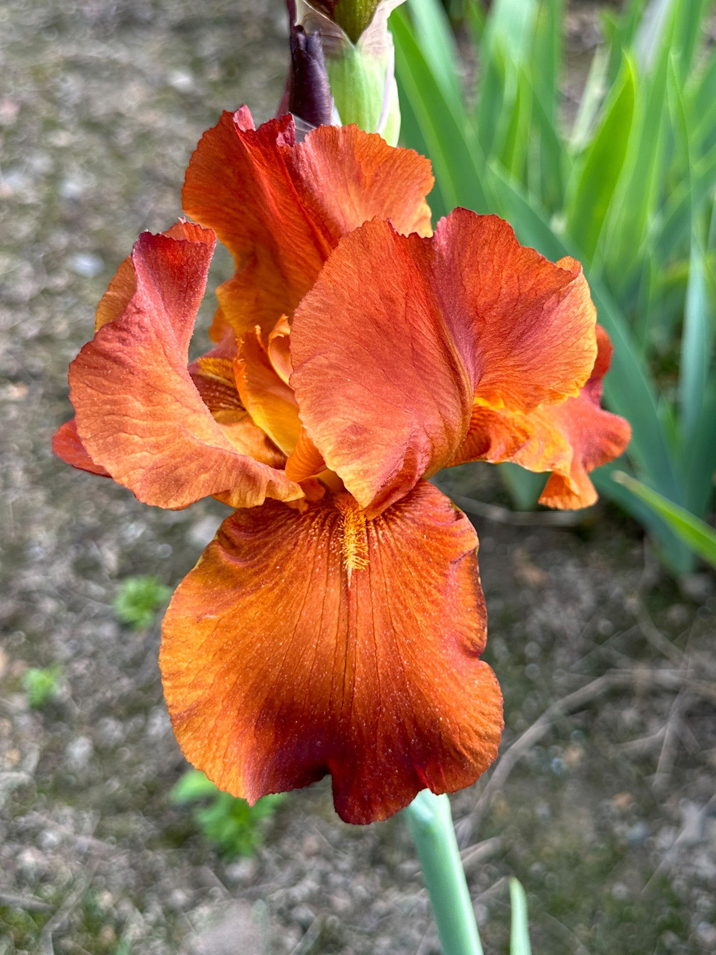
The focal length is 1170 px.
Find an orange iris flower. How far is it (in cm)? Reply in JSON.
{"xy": [336, 452], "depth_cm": 22.2}
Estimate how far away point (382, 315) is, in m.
0.219
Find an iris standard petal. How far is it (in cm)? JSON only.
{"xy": [430, 347], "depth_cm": 22.4}
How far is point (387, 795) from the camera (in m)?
0.223
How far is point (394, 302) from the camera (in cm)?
21.9
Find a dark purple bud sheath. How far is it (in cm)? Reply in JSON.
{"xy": [308, 79], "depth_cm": 23.2}
